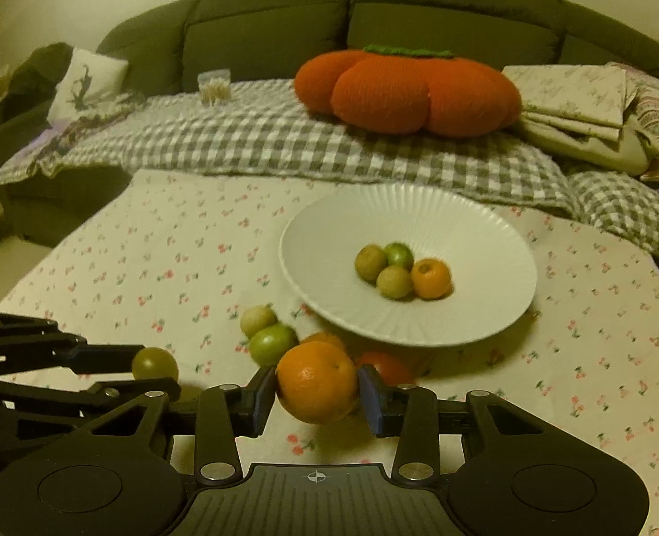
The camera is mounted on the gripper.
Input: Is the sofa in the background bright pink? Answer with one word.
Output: No
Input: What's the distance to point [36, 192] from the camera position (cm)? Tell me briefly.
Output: The range from the camera to point [36, 192] is 72.6 centimetres.
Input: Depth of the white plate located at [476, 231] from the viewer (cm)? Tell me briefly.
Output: The white plate located at [476, 231] has a depth from the camera of 29.8 centimetres.
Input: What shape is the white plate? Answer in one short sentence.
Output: The plate is round.
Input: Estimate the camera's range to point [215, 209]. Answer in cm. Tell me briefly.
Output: Seen from the camera, point [215, 209] lies at a depth of 40.2 centimetres.
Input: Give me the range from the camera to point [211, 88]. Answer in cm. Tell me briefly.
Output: From the viewpoint of this photo, point [211, 88] is 61.1 centimetres away.
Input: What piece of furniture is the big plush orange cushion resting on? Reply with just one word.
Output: Sofa
